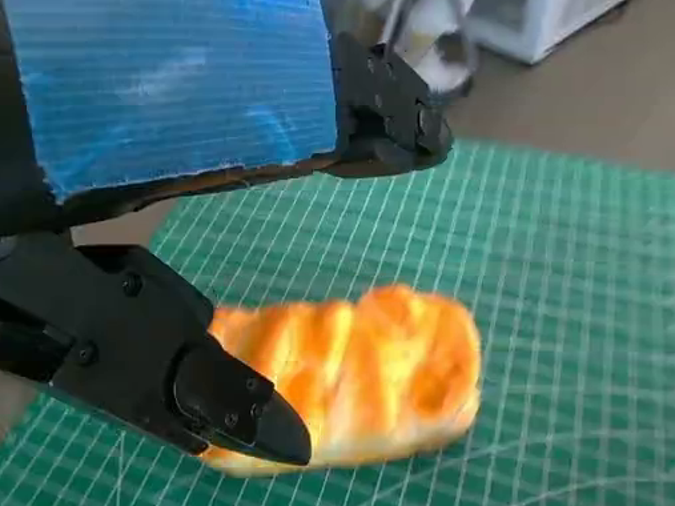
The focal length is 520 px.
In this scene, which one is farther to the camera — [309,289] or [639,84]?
[639,84]

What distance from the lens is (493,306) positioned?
0.24 metres

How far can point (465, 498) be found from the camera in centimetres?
19.4

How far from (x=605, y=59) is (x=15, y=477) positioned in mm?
1496

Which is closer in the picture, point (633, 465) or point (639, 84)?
point (633, 465)

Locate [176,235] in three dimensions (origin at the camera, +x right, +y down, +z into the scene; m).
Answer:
(-0.088, -0.010, 0.284)

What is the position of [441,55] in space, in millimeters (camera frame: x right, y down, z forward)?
(265, -505, 1315)

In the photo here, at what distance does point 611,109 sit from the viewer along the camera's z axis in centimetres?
119.9

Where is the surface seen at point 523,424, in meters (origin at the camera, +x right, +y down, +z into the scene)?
(0.074, 0.068, 0.208)

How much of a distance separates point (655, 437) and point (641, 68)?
136.4 centimetres

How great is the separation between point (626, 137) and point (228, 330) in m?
1.20

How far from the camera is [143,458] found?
0.21 metres

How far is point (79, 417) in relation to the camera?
0.22 meters

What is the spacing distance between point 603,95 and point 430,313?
4.148ft

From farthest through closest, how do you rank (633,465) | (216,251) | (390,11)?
(390,11), (216,251), (633,465)

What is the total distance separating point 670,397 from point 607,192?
0.11 meters

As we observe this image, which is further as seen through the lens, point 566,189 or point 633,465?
point 566,189

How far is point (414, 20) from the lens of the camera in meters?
1.12

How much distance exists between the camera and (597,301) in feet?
0.79

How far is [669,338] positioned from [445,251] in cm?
10.4

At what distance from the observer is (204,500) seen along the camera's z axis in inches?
7.90

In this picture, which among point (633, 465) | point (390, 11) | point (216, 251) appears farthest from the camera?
point (390, 11)

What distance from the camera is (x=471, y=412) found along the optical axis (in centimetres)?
18.8
